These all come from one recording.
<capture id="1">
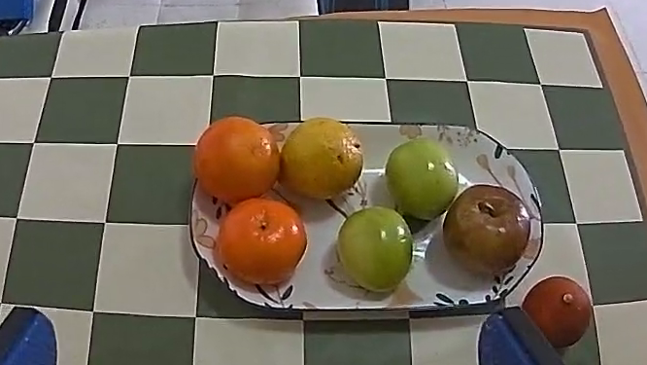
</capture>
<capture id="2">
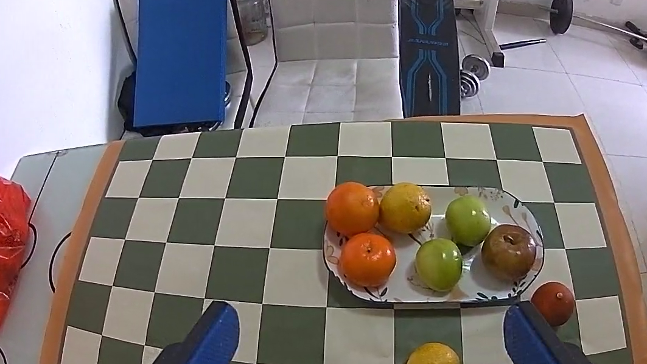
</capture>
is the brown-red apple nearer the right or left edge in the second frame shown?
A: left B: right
B

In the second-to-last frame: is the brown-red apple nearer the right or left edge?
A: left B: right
B

